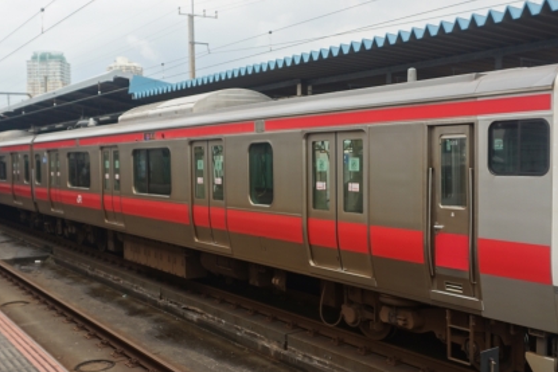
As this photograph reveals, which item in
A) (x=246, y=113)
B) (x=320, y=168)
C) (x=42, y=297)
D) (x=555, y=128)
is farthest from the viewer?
(x=42, y=297)

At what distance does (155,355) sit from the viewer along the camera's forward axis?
323 inches

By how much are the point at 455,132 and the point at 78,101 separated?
66.7 ft

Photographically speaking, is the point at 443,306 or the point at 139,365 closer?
the point at 443,306

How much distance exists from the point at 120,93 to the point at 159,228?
1160 centimetres

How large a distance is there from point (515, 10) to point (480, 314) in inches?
197

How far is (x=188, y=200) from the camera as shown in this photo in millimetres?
10073

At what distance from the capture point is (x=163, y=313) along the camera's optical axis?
34.8ft

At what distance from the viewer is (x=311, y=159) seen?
7533 millimetres

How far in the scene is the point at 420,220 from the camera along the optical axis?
6.06m

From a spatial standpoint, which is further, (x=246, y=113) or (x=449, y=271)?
(x=246, y=113)

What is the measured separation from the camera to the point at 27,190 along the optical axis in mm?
17807

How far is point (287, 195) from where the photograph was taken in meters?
7.88

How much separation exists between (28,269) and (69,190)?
6.58 feet

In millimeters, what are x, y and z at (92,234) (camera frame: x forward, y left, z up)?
(15361, 4465, -1164)

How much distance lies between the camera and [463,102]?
18.6 ft

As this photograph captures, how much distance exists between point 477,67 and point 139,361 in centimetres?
899

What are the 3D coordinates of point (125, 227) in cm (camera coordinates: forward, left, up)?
(1241, 296, -81)

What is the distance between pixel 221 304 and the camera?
10313 mm

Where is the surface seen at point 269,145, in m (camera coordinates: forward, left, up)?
(8.20, 0.12, 0.52)

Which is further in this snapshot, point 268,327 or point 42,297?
point 42,297

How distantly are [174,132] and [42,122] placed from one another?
85.7 ft

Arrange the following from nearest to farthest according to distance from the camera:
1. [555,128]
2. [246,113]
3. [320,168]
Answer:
[555,128], [320,168], [246,113]
